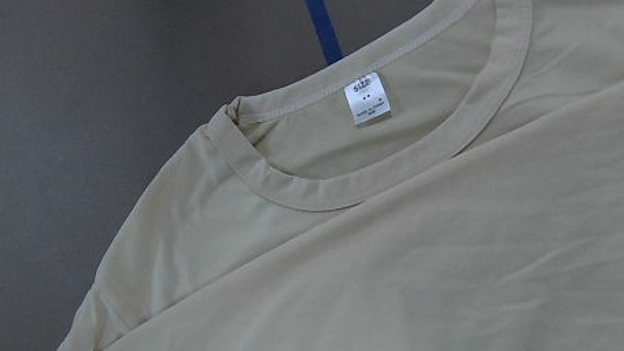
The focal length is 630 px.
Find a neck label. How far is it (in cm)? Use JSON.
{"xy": [365, 103], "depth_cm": 34.3}
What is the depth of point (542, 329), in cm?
29.1
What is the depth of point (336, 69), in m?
0.352
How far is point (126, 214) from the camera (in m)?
0.413
